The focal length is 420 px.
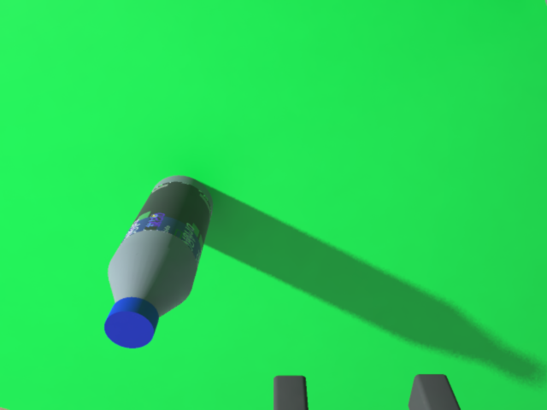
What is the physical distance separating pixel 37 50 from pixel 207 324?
317 millimetres

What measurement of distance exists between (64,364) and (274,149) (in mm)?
370

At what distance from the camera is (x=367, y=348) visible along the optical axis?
1.629ft

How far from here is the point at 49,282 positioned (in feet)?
1.477

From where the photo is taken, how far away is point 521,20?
33.7cm

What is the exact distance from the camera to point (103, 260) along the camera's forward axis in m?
0.438

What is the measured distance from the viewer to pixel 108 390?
52.6 centimetres

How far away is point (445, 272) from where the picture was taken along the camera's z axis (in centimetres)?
44.8

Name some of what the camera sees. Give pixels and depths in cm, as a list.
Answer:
- bottle [157, 259]: 28.4 cm

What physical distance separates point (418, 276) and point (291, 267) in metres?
0.136

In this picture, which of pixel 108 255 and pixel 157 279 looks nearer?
pixel 157 279

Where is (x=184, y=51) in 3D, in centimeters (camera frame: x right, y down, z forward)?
(-7.3, -12.6, 34.6)

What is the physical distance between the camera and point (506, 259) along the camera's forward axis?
0.441 meters

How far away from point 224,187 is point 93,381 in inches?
12.39

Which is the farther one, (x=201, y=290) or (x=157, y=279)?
(x=201, y=290)

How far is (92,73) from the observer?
353 mm

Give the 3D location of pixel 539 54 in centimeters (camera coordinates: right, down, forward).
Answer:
(22.1, -12.5, 34.9)

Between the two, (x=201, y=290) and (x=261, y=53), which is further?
(x=201, y=290)
